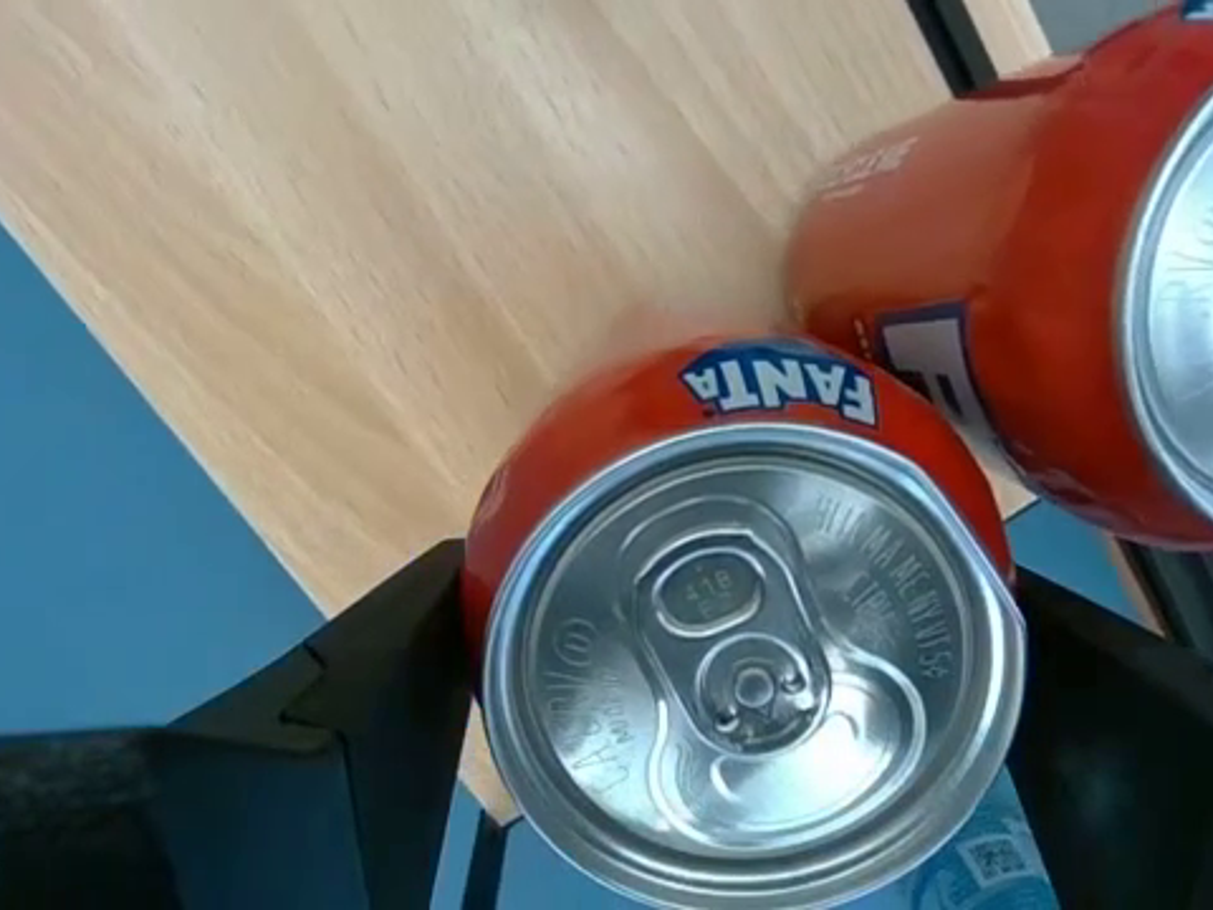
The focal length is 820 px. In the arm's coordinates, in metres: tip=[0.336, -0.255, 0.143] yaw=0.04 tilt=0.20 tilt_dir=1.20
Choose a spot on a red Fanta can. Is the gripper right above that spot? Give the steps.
Red Fanta can: at (751, 671)
Spot straight below the gripper: (740, 596)
Offset right in the image: about -0.004 m
Offset up in the image: about 0.002 m
Image right, in the arm's axes = (cos(yaw), sin(yaw)) = (cos(0.04), sin(0.04)) = (0.999, 0.040)
Image up, in the arm's axes = (-sin(yaw), cos(yaw)) = (-0.040, 0.999)
Move = offset right * image right + offset up * image up = -0.004 * (0.999, 0.040) + 0.002 * (-0.040, 0.999) = (-0.004, 0.002) m
New position = tip + move = (0.336, -0.255) + (-0.004, 0.002) = (0.332, -0.253) m
Length of the move = sqrt((-0.004)^2 + 0.002^2) = 0.004 m
Lined up (within 0.02 m)? 0.004 < 0.02, so yes
